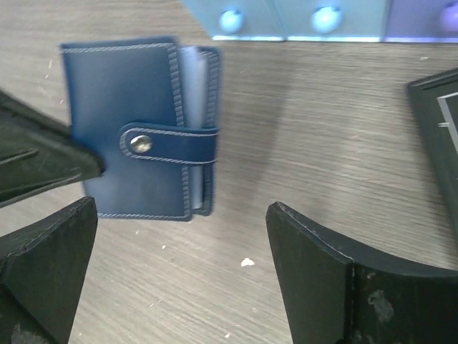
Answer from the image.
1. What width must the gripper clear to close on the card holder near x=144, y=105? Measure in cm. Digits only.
8.1
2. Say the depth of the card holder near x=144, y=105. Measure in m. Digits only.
0.158
